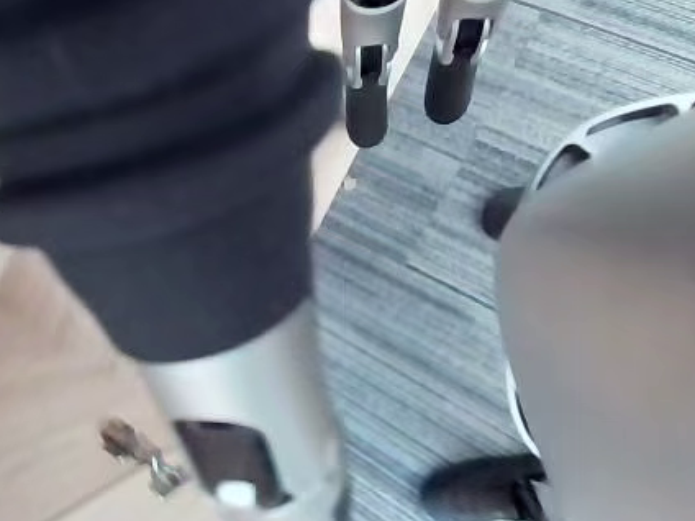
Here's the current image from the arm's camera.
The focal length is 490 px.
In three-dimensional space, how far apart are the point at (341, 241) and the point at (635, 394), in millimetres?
498 mm
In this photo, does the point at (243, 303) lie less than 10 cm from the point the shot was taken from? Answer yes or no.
yes
